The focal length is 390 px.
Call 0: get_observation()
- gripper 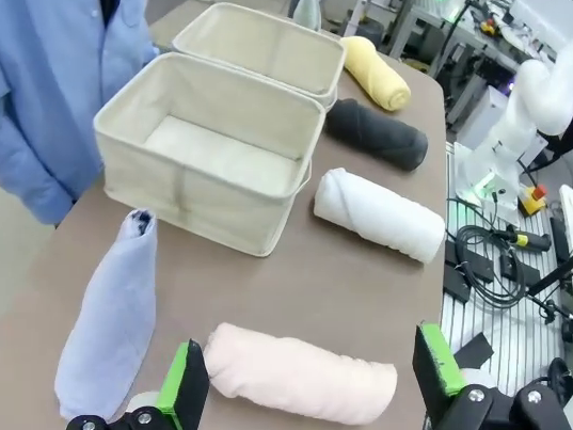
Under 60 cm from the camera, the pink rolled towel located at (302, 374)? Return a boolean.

True

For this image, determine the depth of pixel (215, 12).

70.4 cm

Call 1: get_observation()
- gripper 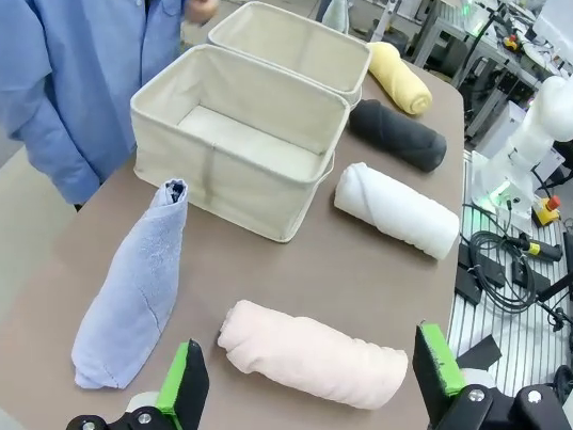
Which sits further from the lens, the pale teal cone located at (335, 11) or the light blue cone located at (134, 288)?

The pale teal cone

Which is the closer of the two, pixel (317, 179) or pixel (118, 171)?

Pixel (317, 179)

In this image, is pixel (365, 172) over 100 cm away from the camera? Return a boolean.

False

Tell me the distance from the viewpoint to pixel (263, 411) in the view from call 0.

43.7 cm

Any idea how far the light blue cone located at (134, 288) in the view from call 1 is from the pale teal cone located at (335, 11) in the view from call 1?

74.1 cm

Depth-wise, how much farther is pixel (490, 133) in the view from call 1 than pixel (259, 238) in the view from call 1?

154.4 cm

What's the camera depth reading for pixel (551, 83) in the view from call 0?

69.9 cm

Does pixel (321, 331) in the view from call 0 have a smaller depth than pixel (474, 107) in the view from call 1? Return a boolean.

True

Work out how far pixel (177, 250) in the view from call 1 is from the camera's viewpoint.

40.2 cm

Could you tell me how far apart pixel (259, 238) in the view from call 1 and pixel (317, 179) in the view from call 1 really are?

14.9 cm

